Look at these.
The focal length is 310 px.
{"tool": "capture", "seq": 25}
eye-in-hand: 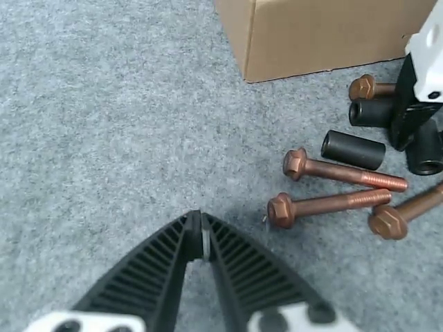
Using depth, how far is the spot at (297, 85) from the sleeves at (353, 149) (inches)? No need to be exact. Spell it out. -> Three inches
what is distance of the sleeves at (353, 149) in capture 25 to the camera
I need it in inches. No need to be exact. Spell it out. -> Seven inches
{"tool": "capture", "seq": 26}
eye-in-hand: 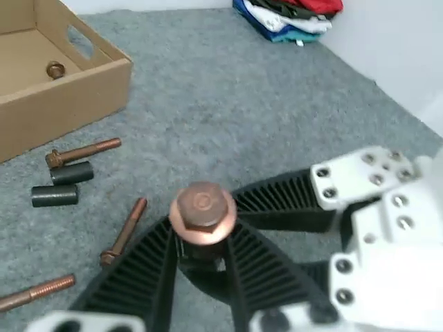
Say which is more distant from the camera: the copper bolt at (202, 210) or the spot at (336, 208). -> The spot at (336, 208)
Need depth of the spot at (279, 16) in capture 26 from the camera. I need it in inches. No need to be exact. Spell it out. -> Twenty-four inches
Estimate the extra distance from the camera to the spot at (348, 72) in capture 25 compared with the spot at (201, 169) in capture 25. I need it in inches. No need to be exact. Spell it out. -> Two inches
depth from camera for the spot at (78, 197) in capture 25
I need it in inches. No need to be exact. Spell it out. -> Seven inches
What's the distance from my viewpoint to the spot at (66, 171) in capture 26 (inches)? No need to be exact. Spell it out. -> Eleven inches
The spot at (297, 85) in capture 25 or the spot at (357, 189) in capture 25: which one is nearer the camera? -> The spot at (357, 189) in capture 25
